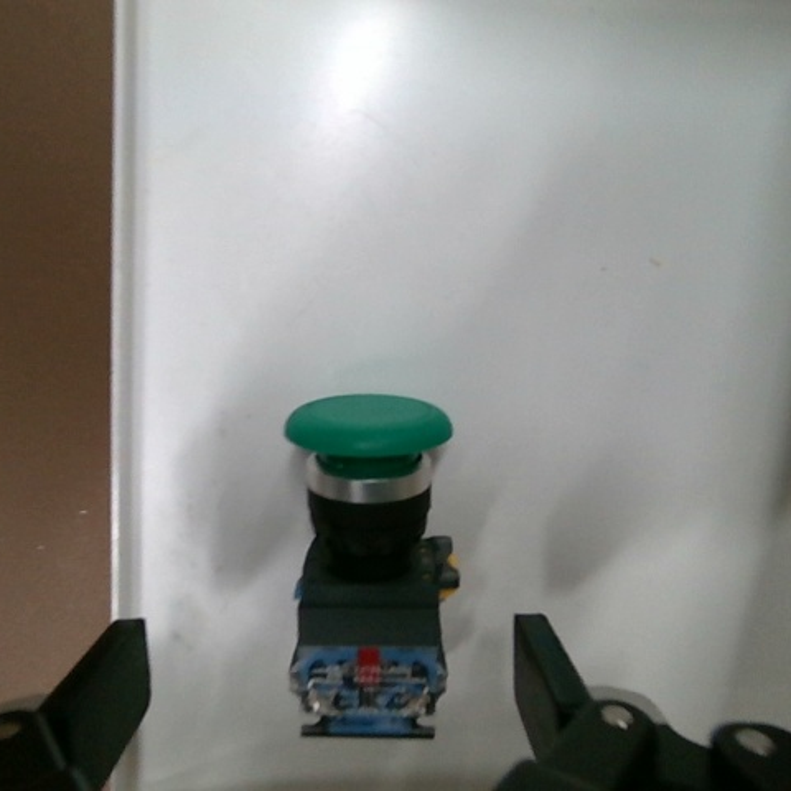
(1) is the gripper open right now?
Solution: Yes, the two fingers are spread apart with nothing held between them.
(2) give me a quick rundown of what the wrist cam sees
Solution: A push-button switch with a mushroom-shaped cap is lying on a white surface, with its contact block toward the bottom of the view. Black gripper fingers show at the lower left and lower right. A plain brown area runs down the left side past the edge of the white surface.
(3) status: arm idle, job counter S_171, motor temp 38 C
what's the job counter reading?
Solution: The job counter reads S_171.
(4) how much left or right till im lined up with the button at (368, 559)
Give it in cm. Round it.
Solution: right by 1
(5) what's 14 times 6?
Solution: 14 times 6 is 84.
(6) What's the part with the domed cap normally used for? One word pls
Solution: Switching
